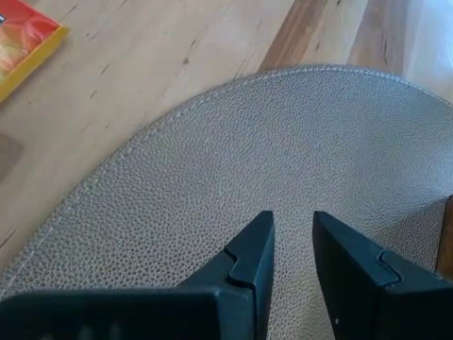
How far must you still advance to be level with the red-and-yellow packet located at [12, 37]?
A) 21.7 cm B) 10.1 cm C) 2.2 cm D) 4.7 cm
C)
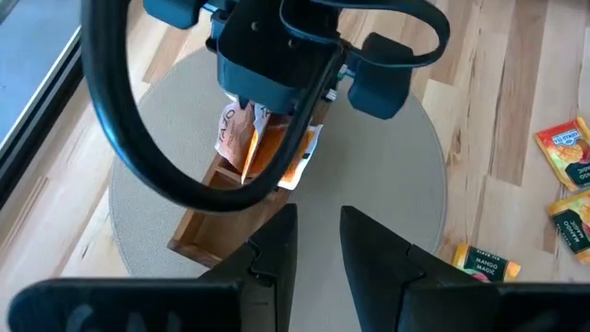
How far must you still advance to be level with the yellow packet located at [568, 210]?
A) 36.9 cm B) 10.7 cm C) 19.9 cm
C)
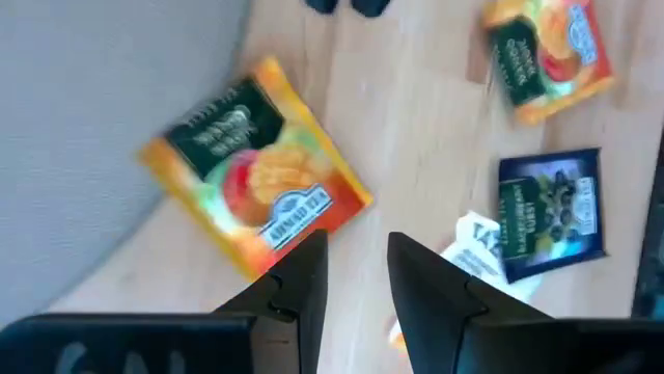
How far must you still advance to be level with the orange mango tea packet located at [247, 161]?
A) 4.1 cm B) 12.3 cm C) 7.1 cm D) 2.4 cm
A)
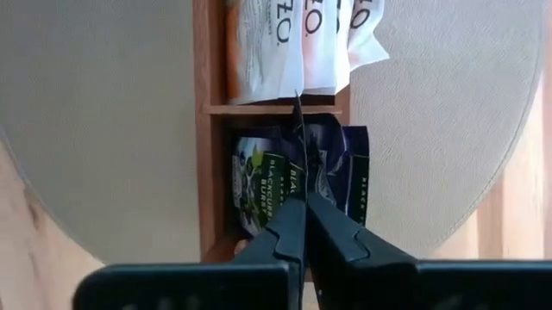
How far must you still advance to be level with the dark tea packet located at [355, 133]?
1.8 cm
